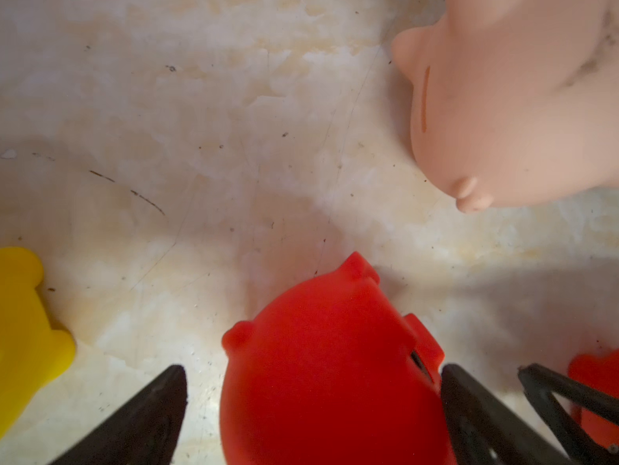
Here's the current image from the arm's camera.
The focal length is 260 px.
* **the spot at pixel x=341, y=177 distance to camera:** 18.3cm
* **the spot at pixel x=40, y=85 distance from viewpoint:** 15.2cm
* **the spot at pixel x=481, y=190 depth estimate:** 13.3cm
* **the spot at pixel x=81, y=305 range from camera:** 15.9cm
